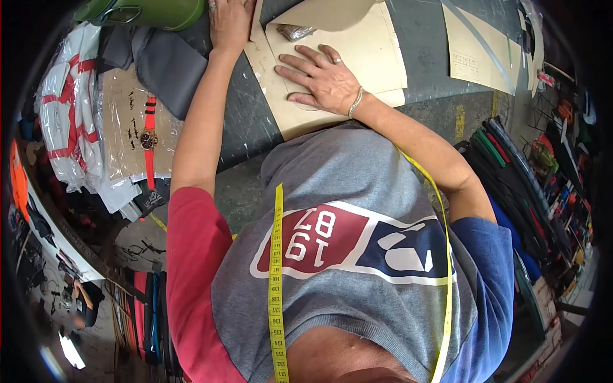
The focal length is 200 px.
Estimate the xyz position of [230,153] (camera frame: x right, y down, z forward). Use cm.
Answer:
(-18.0, -10.5, 40.7)

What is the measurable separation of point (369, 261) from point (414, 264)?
5.1 centimetres

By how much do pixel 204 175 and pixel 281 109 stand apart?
20.2cm

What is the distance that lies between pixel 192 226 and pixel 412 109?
1.66 m

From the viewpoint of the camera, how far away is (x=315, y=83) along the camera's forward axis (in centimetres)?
30.5

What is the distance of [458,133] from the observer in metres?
1.53

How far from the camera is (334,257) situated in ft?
0.66

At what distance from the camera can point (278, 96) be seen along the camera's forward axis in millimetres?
347

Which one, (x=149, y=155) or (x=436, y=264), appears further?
(x=149, y=155)

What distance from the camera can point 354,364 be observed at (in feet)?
0.39

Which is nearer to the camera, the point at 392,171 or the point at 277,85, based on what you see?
the point at 392,171

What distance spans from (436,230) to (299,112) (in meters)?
0.33

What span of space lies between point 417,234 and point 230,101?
0.40 metres

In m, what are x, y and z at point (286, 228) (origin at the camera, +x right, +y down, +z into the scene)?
(-0.027, 0.033, 0.228)

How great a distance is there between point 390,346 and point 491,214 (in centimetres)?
24.8

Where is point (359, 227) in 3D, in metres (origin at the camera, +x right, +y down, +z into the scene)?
(0.060, 0.033, 0.236)

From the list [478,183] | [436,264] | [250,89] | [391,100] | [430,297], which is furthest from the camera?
[391,100]

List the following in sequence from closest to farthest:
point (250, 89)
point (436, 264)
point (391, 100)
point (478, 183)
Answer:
1. point (436, 264)
2. point (478, 183)
3. point (250, 89)
4. point (391, 100)

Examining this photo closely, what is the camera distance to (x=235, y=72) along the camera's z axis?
301mm

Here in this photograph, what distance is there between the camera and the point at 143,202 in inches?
17.89

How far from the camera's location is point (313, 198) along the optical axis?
263mm

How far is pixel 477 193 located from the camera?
21.8cm

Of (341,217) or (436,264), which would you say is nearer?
(436,264)
